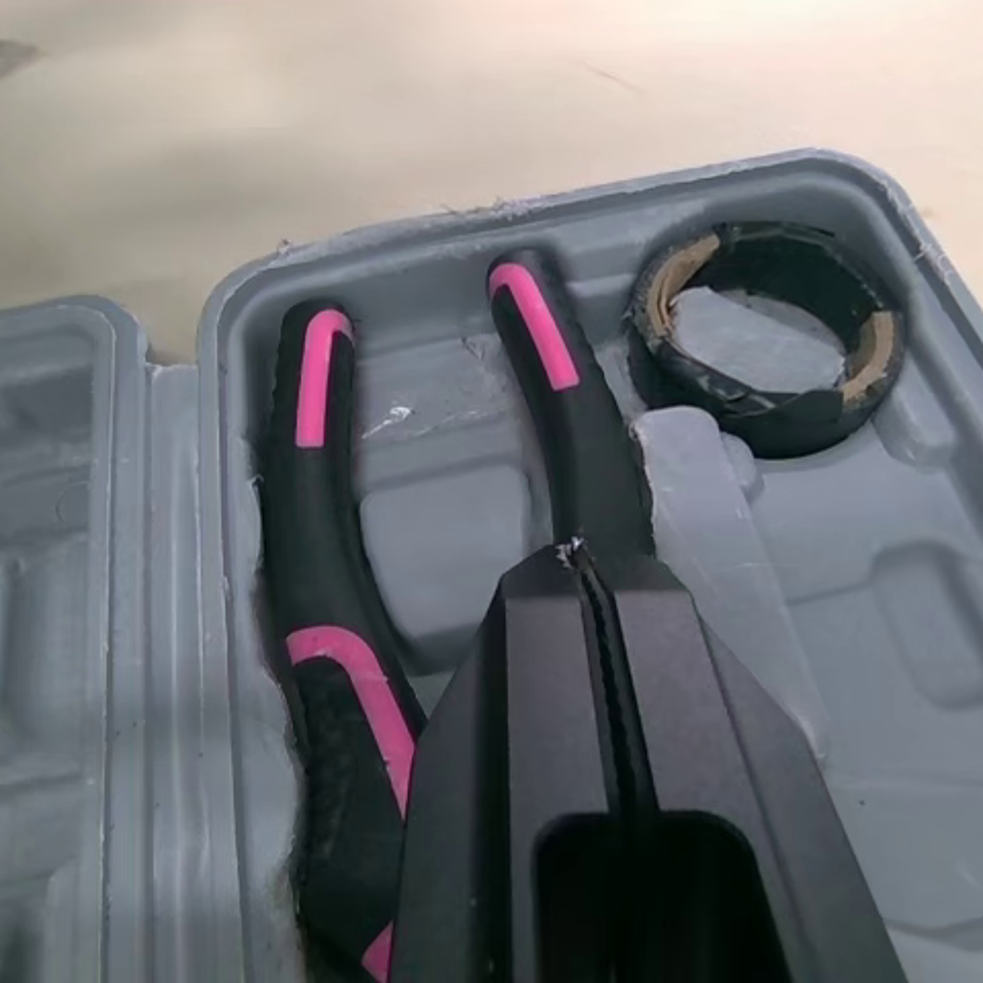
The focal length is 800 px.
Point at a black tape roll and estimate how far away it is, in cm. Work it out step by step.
Location: (797, 265)
Edge pixels: (646, 269), (885, 391)
Size in pixels = √((885 − 646)² + (391 − 269)²) = 268 px
Real size ≈ 4.3 cm
Distance = focal length × real size ÷ size in pixels = 800 × 4.3 ÷ 268 = 12.8 cm
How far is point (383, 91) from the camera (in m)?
0.18
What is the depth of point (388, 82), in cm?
18.0
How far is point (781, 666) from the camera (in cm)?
10.6
